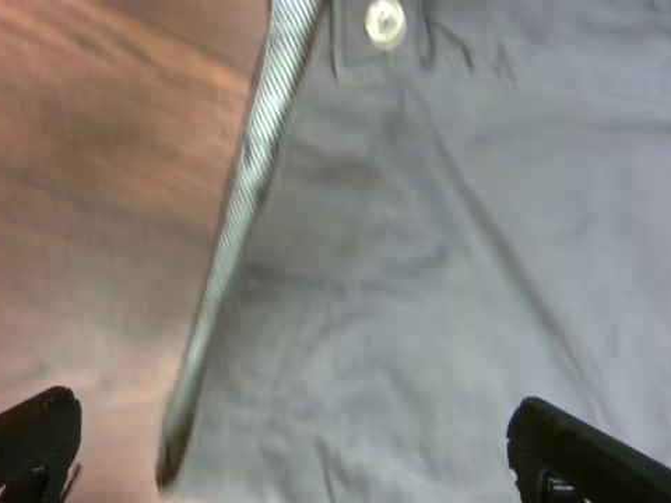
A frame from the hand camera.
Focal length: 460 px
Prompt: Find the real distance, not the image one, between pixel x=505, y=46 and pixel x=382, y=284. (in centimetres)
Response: approximately 11.8 centimetres

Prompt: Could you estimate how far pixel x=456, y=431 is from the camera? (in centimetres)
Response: approximately 27.1 centimetres

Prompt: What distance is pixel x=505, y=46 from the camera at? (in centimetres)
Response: approximately 20.0 centimetres

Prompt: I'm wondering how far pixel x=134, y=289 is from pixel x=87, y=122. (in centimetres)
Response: approximately 7.6 centimetres

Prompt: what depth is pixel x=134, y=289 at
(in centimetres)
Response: approximately 20.4 centimetres

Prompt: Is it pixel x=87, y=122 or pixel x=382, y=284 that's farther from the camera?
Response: pixel x=382, y=284

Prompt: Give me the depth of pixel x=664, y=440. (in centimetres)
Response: approximately 30.5 centimetres

